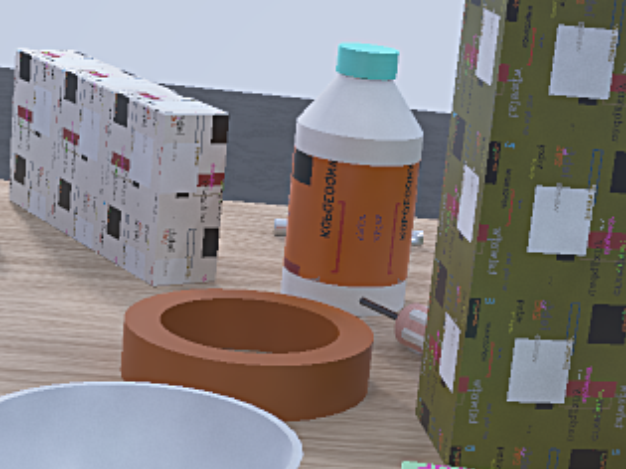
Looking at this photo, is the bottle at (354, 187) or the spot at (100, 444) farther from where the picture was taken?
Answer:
bottle at (354, 187)
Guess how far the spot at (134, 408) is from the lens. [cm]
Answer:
57.1
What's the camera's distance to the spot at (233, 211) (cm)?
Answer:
100.0
